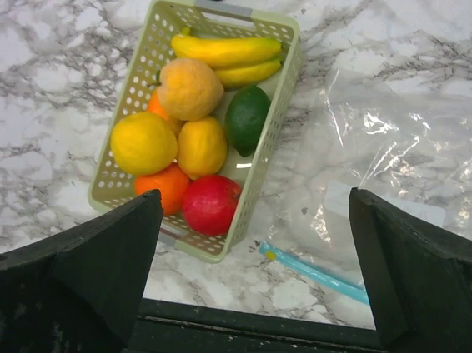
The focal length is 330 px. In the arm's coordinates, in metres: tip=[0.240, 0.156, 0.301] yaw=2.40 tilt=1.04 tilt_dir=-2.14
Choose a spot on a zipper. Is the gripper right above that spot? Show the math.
Zipper: pixel (313, 271)
Going straight down, the gripper lands at: (329, 200)
Offset right in the picture ≈ -0.023 m
Offset up in the picture ≈ -0.089 m
Picture right, in the arm's axes = (cos(yaw), sin(yaw)) = (cos(2.40), sin(2.40)) = (-0.737, 0.675)
Picture up, in the arm's axes = (-sin(yaw), cos(yaw)) = (-0.675, -0.737)
Move = offset right × picture right + offset up × picture up = -0.023 × (-0.737, 0.675) + (-0.089) × (-0.675, -0.737) = (0.077, 0.050) m
Target = tip + move = (0.240, 0.156) + (0.077, 0.050) = (0.317, 0.206) m
Distance to move = √(0.077² + 0.050²) = 0.092 m
Lined up (within 0.02 m)? 0.092 ≥ 0.02, so no
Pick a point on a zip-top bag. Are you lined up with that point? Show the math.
Zip-top bag: pixel (417, 153)
Going straight down, the gripper lands at: (329, 200)
Offset right in the picture ≈ 0.109 m
Offset up in the picture ≈ 0.055 m
Picture right, in the arm's axes = (cos(yaw), sin(yaw)) = (cos(2.40), sin(2.40)) = (-0.737, 0.675)
Picture up, in the arm's axes = (-sin(yaw), cos(yaw)) = (-0.675, -0.737)
Move = offset right × picture right + offset up × picture up = 0.109 × (-0.737, 0.675) + 0.055 × (-0.675, -0.737) = (-0.117, 0.033) m
Target = tip + move = (0.240, 0.156) + (-0.117, 0.033) = (0.123, 0.189) m
Distance to move = √((-0.117)² + 0.033²) = 0.122 m
Lined up (within 0.02 m)? 0.122 ≥ 0.02, so no
